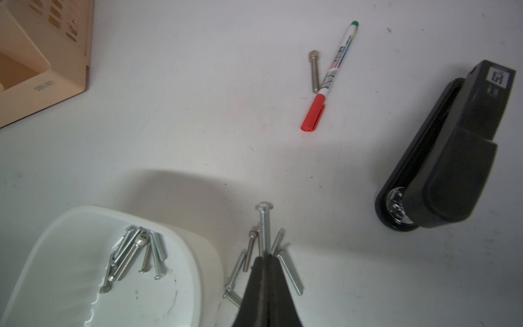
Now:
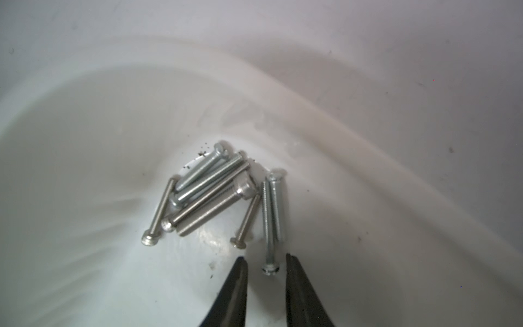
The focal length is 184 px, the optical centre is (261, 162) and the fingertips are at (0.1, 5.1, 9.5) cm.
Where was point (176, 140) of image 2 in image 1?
[107, 233]
